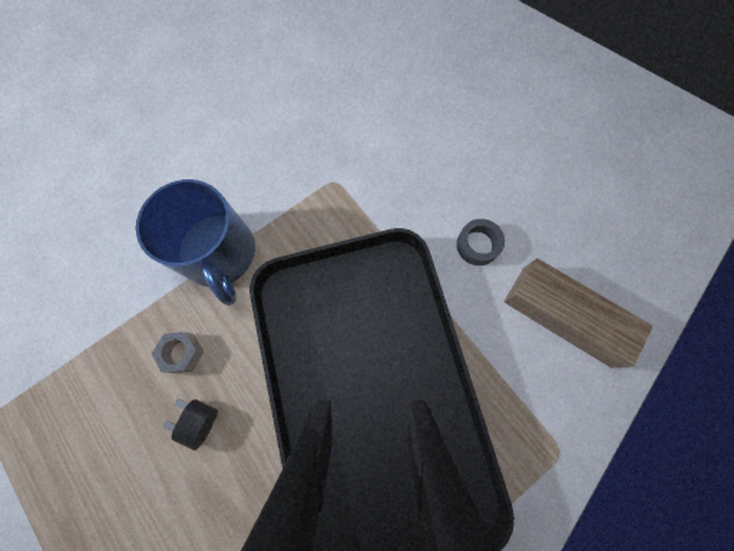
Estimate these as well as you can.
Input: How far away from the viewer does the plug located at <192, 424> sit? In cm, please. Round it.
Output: about 36 centimetres
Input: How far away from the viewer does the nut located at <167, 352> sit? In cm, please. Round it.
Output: about 39 centimetres
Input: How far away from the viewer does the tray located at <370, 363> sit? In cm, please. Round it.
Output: about 40 centimetres
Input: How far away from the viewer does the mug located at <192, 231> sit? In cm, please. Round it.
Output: about 43 centimetres
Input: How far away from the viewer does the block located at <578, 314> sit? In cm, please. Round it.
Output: about 37 centimetres
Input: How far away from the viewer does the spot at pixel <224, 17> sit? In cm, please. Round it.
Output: about 52 centimetres
